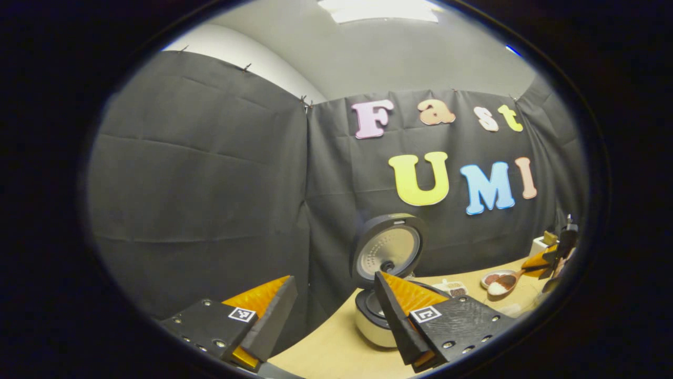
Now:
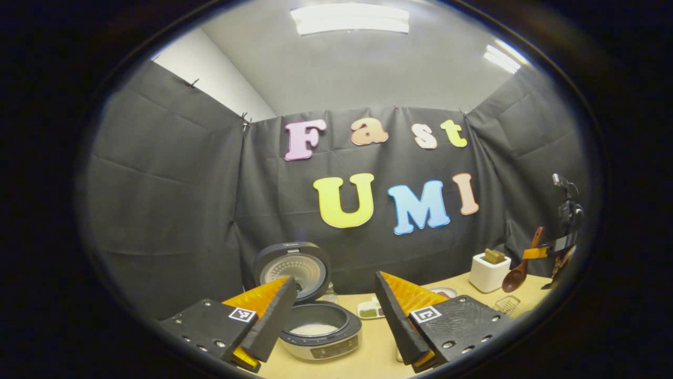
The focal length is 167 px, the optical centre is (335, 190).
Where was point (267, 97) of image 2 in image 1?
[318, 85]
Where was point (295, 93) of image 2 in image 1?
[345, 78]
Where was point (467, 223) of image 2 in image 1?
[527, 208]
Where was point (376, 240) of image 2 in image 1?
[450, 219]
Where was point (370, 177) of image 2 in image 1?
[444, 155]
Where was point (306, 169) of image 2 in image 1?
[379, 147]
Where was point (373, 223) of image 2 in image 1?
[447, 202]
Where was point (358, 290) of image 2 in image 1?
[426, 273]
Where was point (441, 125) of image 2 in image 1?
[499, 109]
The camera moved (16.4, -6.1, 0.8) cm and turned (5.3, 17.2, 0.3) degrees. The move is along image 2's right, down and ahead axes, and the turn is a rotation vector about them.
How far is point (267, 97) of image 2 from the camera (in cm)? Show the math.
Same point in image 1: (318, 85)
Lens distortion: too large to triangulate
Depth by eye ≈ 282.5 cm
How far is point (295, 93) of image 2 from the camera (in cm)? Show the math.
Same point in image 1: (345, 78)
Lens distortion: too large to triangulate
Depth by eye ≈ 274.1 cm
